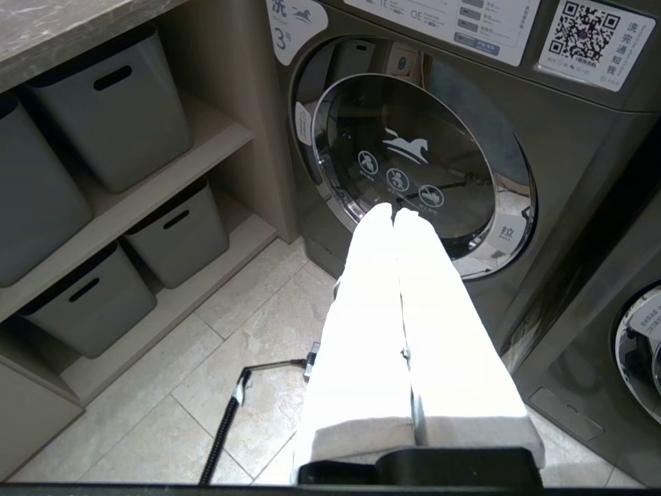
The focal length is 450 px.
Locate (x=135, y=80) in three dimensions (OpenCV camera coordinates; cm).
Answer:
(-37.5, -32.4, 89.2)

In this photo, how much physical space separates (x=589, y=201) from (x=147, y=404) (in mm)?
1153

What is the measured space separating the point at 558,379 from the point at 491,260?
1.142ft

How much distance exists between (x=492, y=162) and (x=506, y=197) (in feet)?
0.223

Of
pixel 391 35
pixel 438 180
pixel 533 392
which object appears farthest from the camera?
pixel 533 392

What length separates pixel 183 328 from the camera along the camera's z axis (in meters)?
1.355

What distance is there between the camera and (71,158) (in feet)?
3.278

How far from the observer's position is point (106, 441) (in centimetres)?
117.4

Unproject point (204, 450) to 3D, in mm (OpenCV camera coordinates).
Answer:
(-316, 510, 1146)

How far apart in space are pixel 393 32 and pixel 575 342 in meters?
0.662

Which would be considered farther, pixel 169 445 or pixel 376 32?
pixel 169 445

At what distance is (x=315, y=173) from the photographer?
1051 mm

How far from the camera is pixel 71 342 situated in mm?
1127

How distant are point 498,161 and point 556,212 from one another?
0.410 ft

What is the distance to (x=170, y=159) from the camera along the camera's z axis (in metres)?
1.074

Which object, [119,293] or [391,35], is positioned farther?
[119,293]

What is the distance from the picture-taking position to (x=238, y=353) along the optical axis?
1301 mm

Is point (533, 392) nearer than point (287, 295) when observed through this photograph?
Yes

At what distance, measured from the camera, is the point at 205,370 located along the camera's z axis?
127.5 centimetres

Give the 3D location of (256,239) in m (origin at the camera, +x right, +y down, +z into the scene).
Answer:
(-0.239, -0.029, 1.486)

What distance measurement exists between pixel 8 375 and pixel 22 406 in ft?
0.390

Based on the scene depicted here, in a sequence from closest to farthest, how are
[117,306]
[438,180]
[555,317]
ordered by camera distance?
1. [438,180]
2. [555,317]
3. [117,306]

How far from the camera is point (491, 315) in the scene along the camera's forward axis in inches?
39.63
